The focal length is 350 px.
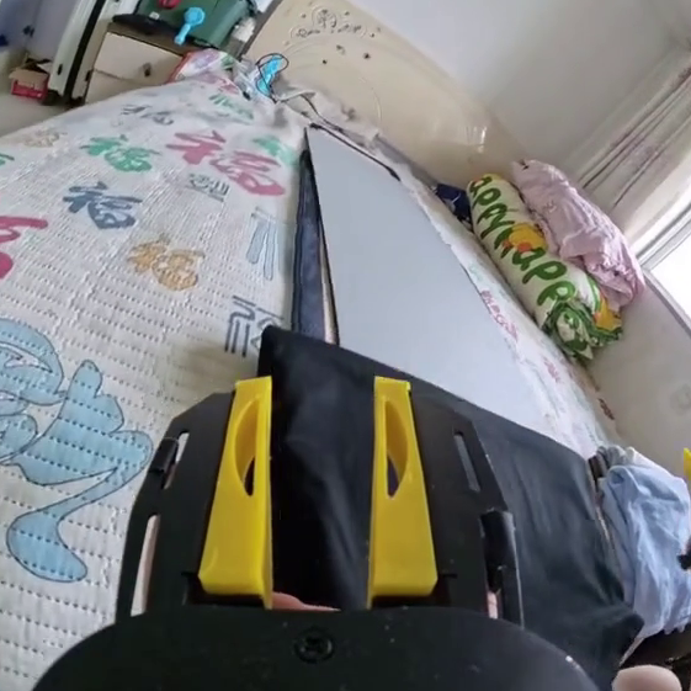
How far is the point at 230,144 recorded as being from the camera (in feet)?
2.631

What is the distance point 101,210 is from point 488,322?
3.098 feet

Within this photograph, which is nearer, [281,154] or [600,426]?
[281,154]

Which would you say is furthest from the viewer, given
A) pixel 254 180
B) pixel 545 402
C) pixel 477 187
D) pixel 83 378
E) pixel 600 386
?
pixel 477 187

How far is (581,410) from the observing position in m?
1.308

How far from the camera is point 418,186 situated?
2.135m

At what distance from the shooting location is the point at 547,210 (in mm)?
1851

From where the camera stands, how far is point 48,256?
0.279 m

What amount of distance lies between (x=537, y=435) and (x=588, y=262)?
153.7cm

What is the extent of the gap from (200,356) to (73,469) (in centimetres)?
16.6

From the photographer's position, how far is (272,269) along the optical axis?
0.502 meters

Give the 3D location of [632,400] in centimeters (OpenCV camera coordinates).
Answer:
(177.7, 29.8, 170.0)

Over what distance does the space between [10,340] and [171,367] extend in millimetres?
156

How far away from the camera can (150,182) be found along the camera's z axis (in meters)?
0.479

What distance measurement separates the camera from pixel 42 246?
0.281 m

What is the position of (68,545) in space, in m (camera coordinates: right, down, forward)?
(-0.182, 0.129, 0.156)

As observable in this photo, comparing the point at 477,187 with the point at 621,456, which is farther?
the point at 477,187

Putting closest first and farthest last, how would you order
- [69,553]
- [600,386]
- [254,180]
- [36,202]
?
[69,553]
[36,202]
[254,180]
[600,386]

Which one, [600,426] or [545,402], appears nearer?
[545,402]

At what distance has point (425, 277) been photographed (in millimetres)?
849

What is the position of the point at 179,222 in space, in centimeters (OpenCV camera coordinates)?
(-23.3, -17.9, 44.3)

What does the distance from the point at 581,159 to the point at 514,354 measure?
2792mm

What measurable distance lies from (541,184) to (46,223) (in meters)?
2.507
